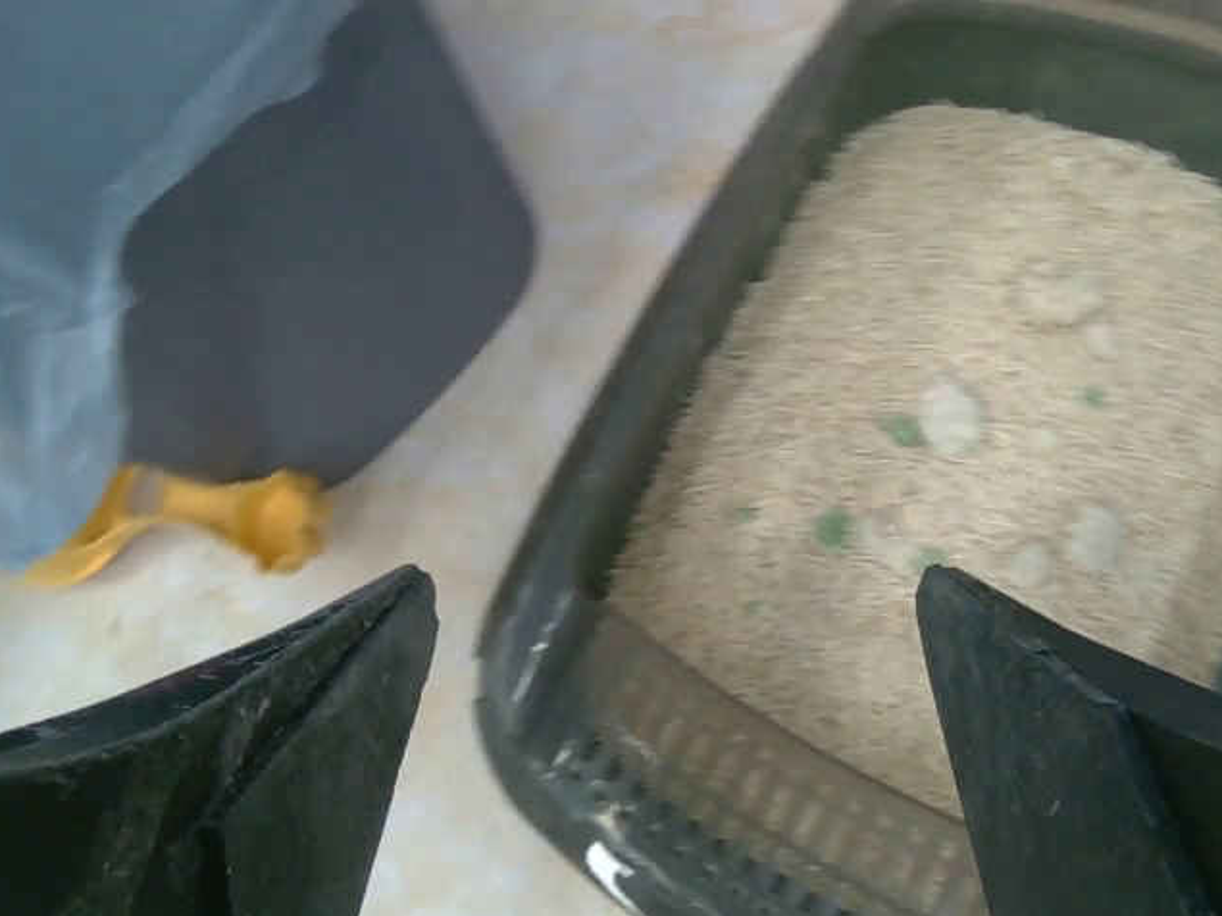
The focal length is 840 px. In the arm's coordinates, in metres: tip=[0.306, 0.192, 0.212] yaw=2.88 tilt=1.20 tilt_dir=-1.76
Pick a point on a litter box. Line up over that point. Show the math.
Litter box: pixel (722, 826)
Where the gripper would land: (765, 668)
Error right in the image ~ -0.010 m
Error up in the image ~ -0.051 m
Image right, in the arm's axes = (cos(yaw), sin(yaw)) = (cos(2.88), sin(2.88)) = (-0.966, 0.259)
Image up, in the arm's axes = (-sin(yaw), cos(yaw)) = (-0.259, -0.966)
Move = error right * image right + error up * image up = -0.010 * (-0.966, 0.259) + (-0.051) * (-0.259, -0.966) = (0.023, 0.047) m
Target = tip + move = (0.306, 0.192) + (0.023, 0.047) = (0.329, 0.239) m
Length of the move = sqrt(0.023**2 + 0.047**2) = 0.052 m
Lined up already (within 0.02 m)? 0.052 >= 0.02, so no
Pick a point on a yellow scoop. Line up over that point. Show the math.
Yellow scoop: pixel (262, 514)
Where the gripper would land: (765, 668)
Error right in the image ~ -0.199 m
Error up in the image ~ 0.059 m
Image right, in the arm's axes = (cos(yaw), sin(yaw)) = (cos(2.88), sin(2.88)) = (-0.966, 0.259)
Image up, in the arm's axes = (-sin(yaw), cos(yaw)) = (-0.259, -0.966)
Move = error right * image right + error up * image up = -0.199 * (-0.966, 0.259) + 0.059 * (-0.259, -0.966) = (0.177, -0.109) m
Target = tip + move = (0.306, 0.192) + (0.177, -0.109) = (0.483, 0.083) m
Length of the move = sqrt(0.177**2 + (-0.109)**2) = 0.208 m
Lined up already (within 0.02 m)? 0.208 >= 0.02, so no
